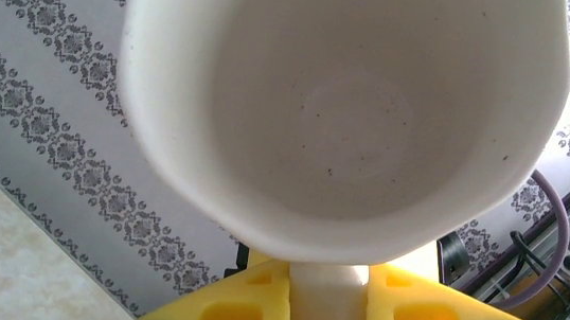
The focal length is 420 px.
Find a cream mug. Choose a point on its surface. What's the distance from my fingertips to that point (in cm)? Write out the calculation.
Where the fingertips would meet: pixel (329, 281), depth ≈ 9.4 cm
Cream mug: pixel (343, 68), depth ≈ 13.0 cm
Ahead = object depth − fingertip depth = 13.0 − 9.4 = 3.6 cm
Right of the fingertips ≈ 0.5 cm
Down from the fingertips ≈ -5.3 cm
Total distance = √(ahead² + right² + down²) = √(3.6² + 0.5² + (-5.3)²) = 6.4 cm
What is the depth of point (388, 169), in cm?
12.4
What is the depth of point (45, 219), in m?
0.69
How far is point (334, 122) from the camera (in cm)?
12.9
